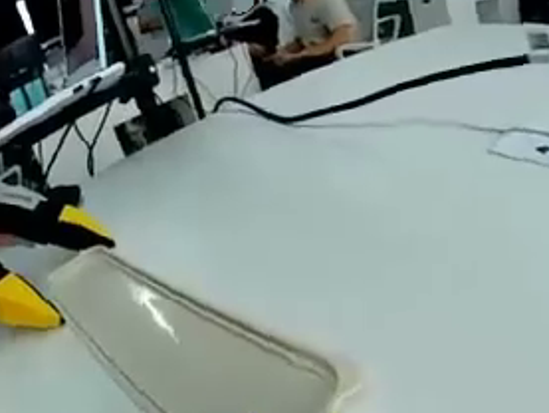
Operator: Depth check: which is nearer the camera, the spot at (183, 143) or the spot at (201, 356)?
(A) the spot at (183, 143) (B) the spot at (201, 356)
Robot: (B) the spot at (201, 356)
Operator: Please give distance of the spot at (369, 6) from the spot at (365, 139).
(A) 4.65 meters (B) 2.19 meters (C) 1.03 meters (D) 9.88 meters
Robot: (B) 2.19 meters
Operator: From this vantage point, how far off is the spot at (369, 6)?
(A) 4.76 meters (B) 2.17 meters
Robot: (B) 2.17 meters
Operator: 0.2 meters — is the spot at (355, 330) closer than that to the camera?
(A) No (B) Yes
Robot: (B) Yes
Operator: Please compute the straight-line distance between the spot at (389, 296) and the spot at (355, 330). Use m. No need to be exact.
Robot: 0.02 meters
